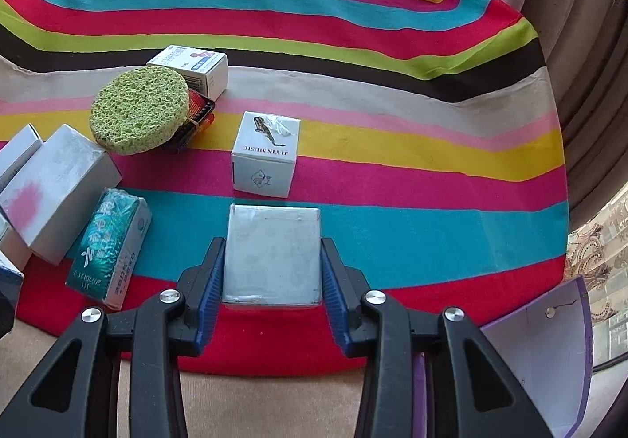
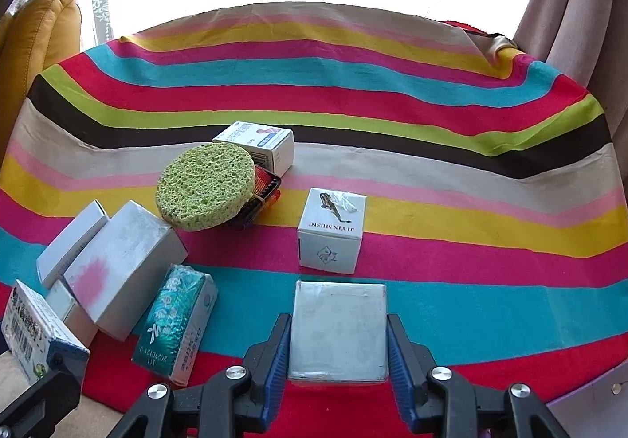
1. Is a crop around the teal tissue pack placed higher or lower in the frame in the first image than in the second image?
higher
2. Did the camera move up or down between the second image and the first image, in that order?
down
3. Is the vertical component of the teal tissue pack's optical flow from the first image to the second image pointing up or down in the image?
down
